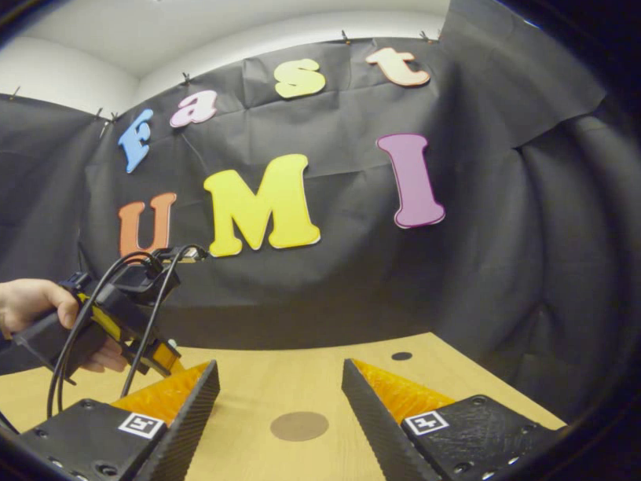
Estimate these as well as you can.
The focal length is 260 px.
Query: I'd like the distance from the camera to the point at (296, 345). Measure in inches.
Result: About 28.1 in.
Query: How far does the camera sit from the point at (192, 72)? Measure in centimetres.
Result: 96.4 cm.
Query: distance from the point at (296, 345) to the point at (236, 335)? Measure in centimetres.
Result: Somewhere around 20.0 cm.
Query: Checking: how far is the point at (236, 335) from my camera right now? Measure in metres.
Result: I'd say 0.729 m.
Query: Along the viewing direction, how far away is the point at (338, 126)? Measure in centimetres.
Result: Maybe 73.9 cm.
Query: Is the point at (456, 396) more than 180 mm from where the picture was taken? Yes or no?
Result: Yes.
